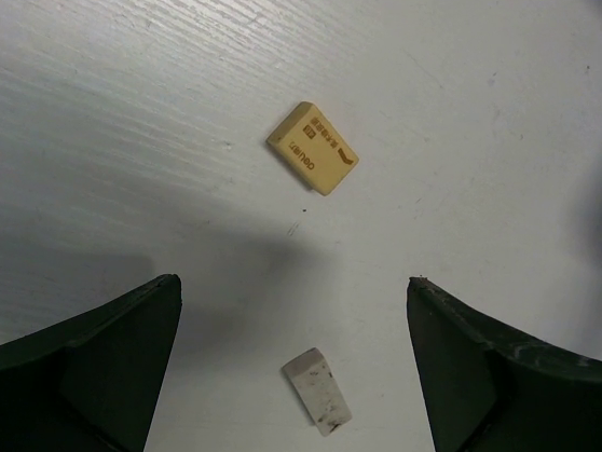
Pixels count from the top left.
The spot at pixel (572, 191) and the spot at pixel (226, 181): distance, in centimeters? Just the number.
22.3
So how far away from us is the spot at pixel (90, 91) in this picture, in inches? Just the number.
5.6
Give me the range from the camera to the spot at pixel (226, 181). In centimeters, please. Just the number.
17.2
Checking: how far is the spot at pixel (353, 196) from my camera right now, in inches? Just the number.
7.9
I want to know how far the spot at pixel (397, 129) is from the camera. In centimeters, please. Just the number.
19.7
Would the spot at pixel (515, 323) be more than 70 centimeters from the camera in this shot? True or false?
false
